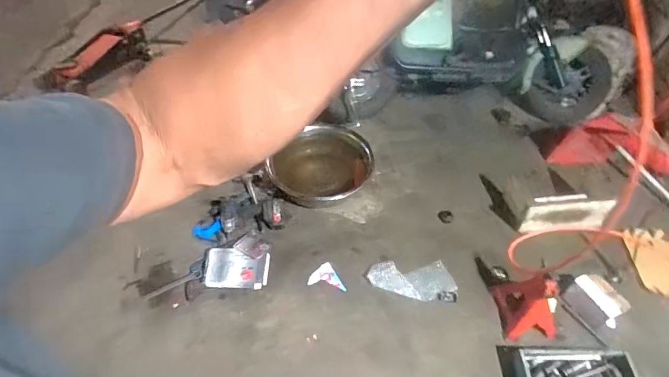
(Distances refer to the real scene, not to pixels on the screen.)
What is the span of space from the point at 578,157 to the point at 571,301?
32.93 inches

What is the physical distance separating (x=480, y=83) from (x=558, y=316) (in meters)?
1.17

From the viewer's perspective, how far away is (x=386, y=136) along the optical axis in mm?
2067

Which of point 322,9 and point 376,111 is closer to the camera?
point 322,9

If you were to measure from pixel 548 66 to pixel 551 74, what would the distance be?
1.67 inches

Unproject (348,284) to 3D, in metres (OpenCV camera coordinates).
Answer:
(0.052, 0.357, 1.559)

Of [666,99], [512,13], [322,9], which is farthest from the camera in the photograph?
[512,13]

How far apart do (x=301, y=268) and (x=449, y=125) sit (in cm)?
104.9

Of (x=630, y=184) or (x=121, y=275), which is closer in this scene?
(x=121, y=275)

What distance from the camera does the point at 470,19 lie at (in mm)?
2243

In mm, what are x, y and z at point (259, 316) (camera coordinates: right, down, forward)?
(-259, 440, 1442)

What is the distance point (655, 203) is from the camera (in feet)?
5.45

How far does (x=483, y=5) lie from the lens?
215.2 centimetres

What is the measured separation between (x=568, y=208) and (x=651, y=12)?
1.21m

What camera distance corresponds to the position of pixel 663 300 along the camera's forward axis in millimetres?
1459

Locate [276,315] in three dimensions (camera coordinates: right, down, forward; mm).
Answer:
(-203, 439, 1459)

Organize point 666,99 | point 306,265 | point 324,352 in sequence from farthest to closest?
point 666,99 → point 306,265 → point 324,352

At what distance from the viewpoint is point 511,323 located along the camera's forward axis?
1379mm

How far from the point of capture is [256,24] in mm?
245

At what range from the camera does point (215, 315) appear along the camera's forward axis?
1.43 metres

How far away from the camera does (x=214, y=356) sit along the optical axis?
53.53 inches

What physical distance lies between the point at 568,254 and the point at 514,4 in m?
1.28
